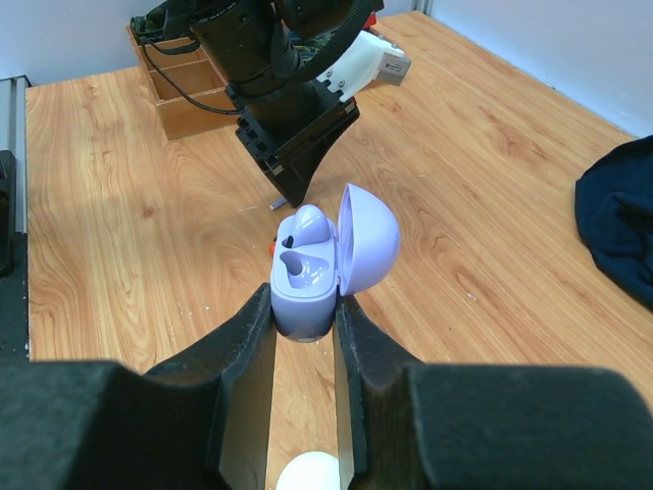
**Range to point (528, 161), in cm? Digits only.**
47.7

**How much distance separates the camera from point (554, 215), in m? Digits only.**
0.417

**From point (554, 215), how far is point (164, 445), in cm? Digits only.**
45.6

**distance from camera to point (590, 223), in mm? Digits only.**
382

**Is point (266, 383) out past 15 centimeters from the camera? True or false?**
false

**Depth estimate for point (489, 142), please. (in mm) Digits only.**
501

